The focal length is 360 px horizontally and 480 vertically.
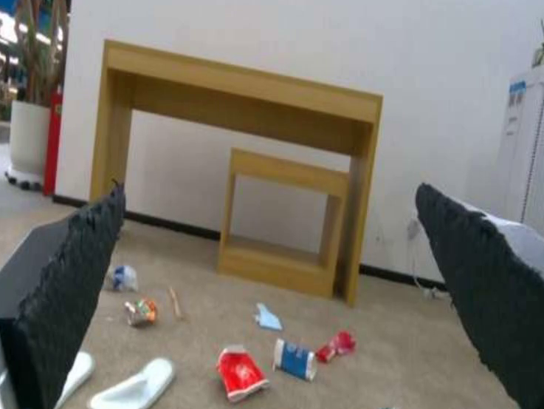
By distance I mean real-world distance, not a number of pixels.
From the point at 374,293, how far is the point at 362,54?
1.071 metres

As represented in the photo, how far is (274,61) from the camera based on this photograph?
87.05 inches

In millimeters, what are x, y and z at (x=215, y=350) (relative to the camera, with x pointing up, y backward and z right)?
(-327, -1070, -170)

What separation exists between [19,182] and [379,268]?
2450 mm

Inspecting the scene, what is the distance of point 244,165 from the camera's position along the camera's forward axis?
1667 millimetres

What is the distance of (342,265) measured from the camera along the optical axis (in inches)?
71.67

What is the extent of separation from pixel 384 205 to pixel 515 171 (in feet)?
2.246

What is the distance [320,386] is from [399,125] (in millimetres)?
1579

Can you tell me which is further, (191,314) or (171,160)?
(171,160)

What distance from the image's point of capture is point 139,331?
1.062 m

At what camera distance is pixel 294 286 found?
1.705m

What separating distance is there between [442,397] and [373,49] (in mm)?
1586

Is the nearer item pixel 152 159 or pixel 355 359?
pixel 355 359

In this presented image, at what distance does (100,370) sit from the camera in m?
0.857

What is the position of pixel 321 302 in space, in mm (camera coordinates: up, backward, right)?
(-332, -1646, 219)

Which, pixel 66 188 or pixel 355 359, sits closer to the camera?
pixel 355 359

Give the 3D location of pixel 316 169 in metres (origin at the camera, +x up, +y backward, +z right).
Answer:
(0.121, -1.684, 0.201)

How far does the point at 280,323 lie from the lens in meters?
1.346

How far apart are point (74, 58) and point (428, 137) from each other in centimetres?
223.8

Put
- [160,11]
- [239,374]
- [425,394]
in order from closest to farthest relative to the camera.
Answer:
[239,374], [425,394], [160,11]

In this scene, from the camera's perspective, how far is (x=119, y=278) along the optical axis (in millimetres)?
1266

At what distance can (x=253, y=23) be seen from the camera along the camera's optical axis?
2188mm

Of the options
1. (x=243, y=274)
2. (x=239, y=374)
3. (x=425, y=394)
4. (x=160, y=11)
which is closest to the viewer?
(x=239, y=374)
